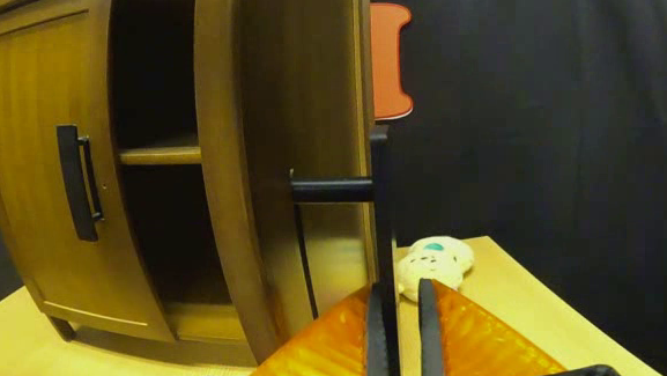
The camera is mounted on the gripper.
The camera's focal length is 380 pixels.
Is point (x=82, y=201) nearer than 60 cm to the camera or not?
yes

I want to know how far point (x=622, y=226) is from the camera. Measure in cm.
77.0 cm

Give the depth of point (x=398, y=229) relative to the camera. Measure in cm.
105.2 cm

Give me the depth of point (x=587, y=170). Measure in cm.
86.4 cm

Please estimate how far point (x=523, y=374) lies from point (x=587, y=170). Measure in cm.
103.6 cm

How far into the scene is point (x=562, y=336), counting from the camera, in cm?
49.8 cm

